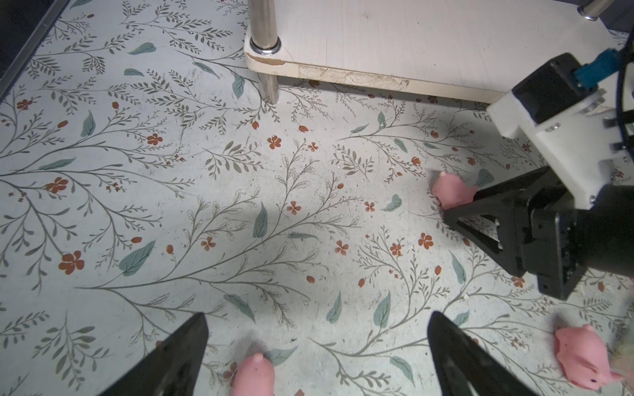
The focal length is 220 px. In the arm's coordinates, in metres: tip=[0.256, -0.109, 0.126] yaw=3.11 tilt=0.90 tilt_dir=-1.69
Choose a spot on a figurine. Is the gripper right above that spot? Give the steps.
Figurine: pixel (254, 382)
Where the gripper would land: (300, 316)
Offset right in the image ≈ -0.033 m
Offset up in the image ≈ -0.038 m
Image right, in the arm's axes = (cos(yaw), sin(yaw)) = (cos(3.11), sin(3.11)) = (-1.000, 0.032)
Image up, in the arm's axes = (-sin(yaw), cos(yaw)) = (-0.032, -1.000)
Move = offset right × image right + offset up × image up = -0.033 × (-1.000, 0.032) + (-0.038) × (-0.032, -1.000) = (0.034, 0.037) m
Target = tip + move = (0.256, -0.109) + (0.034, 0.037) = (0.290, -0.072) m
Distance to move = √(0.034² + 0.037²) = 0.050 m
Lined up (within 0.02 m)? 0.050 ≥ 0.02, so no
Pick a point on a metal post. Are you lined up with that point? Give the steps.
Metal post: pixel (265, 43)
Where the gripper would land: (300, 316)
Offset right in the image ≈ -0.044 m
Offset up in the image ≈ 0.221 m
Image right, in the arm's axes = (cos(yaw), sin(yaw)) = (cos(3.11), sin(3.11)) = (-1.000, 0.032)
Image up, in the arm's axes = (-sin(yaw), cos(yaw)) = (-0.032, -1.000)
Move = offset right × image right + offset up × image up = -0.044 × (-1.000, 0.032) + 0.221 × (-0.032, -1.000) = (0.037, -0.222) m
Target = tip + move = (0.256, -0.109) + (0.037, -0.222) = (0.293, -0.331) m
Distance to move = √(0.037² + (-0.222)²) = 0.225 m
Lined up (within 0.02 m)? 0.225 ≥ 0.02, so no
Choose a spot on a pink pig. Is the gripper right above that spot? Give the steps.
Pink pig: pixel (578, 356)
Where the gripper would land: (300, 316)
Offset right in the image ≈ 0.245 m
Offset up in the image ≈ -0.032 m
Image right, in the arm's axes = (cos(yaw), sin(yaw)) = (cos(3.11), sin(3.11)) = (-1.000, 0.032)
Image up, in the arm's axes = (-sin(yaw), cos(yaw)) = (-0.032, -1.000)
Move = offset right × image right + offset up × image up = 0.245 × (-1.000, 0.032) + (-0.032) × (-0.032, -1.000) = (-0.244, 0.040) m
Target = tip + move = (0.256, -0.109) + (-0.244, 0.040) = (0.012, -0.069) m
Distance to move = √((-0.244)² + 0.040²) = 0.247 m
Lined up (within 0.02 m)? 0.247 ≥ 0.02, so no
